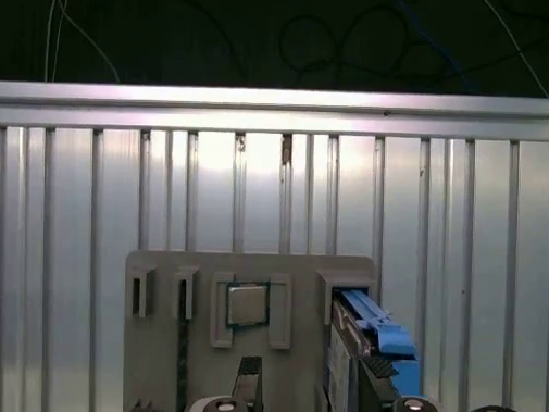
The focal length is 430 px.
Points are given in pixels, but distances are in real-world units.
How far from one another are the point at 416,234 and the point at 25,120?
346 mm

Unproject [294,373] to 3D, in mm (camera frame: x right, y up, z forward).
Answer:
(17, -141, 361)

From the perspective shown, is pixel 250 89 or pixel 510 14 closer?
pixel 250 89

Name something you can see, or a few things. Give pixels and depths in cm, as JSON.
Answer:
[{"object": "disk", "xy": [373, 337], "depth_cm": 22.5}, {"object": "square chip", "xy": [247, 306], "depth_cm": 35.1}, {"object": "holder", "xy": [157, 373], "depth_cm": 36.0}]

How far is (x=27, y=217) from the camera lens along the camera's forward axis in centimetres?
36.7

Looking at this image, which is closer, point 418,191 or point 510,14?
point 418,191

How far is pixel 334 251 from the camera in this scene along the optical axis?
0.370 meters

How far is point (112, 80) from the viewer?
46.97 inches

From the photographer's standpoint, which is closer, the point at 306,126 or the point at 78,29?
the point at 306,126

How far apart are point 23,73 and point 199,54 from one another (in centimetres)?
48.7

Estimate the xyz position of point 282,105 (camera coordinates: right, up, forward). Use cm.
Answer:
(0.7, 8.5, 36.9)

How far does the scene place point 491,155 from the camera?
372 millimetres

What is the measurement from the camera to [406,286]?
370 mm

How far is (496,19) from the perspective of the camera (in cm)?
120.8

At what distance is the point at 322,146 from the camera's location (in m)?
0.370

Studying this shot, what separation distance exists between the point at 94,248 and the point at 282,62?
37.50 inches

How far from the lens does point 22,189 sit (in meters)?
0.368

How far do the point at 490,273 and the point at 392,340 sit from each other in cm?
21.4
